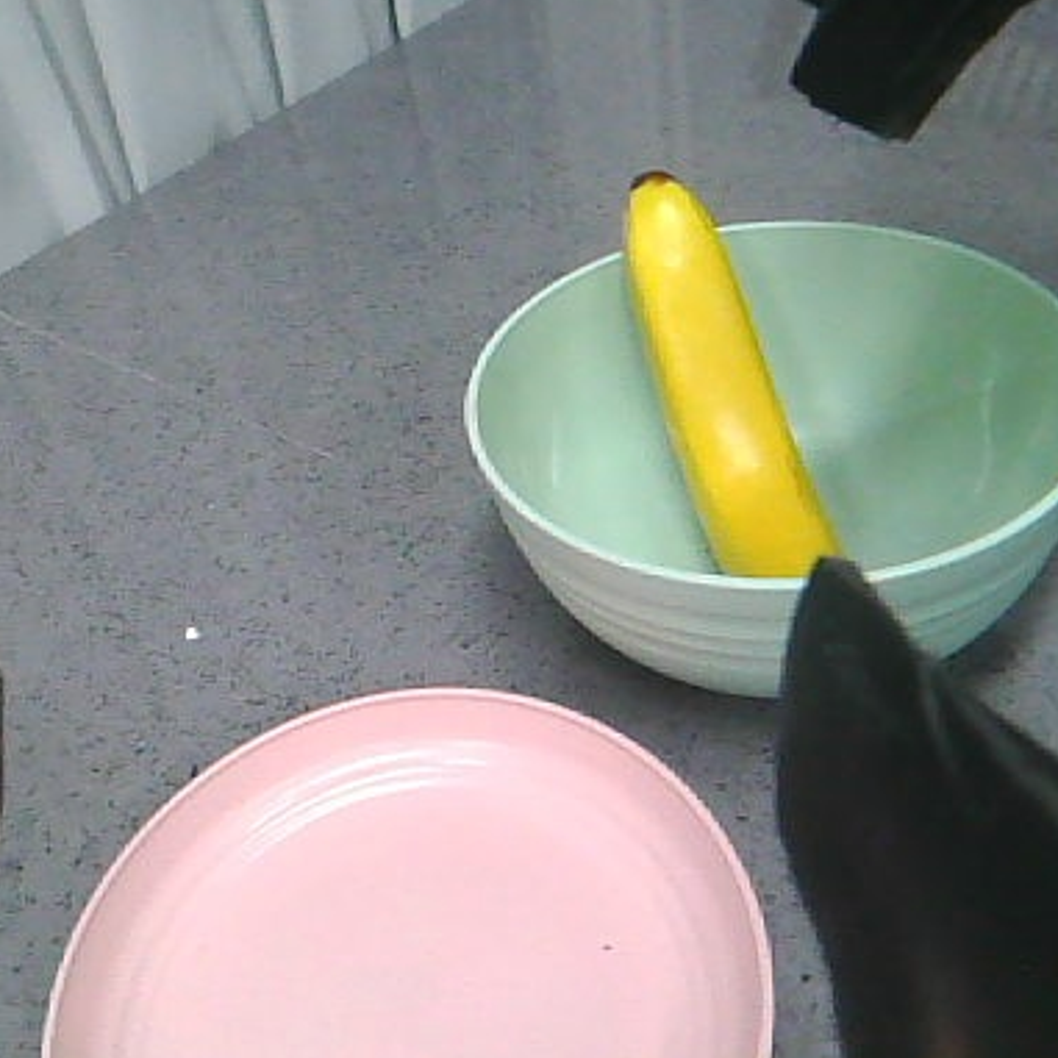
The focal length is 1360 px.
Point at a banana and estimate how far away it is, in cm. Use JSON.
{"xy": [756, 495], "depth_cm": 46.0}
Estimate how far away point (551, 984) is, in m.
0.385
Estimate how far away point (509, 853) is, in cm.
41.9
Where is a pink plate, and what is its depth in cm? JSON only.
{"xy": [434, 909], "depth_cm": 41.0}
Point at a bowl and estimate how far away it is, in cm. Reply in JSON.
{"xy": [948, 390], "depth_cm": 49.1}
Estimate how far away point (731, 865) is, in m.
0.376
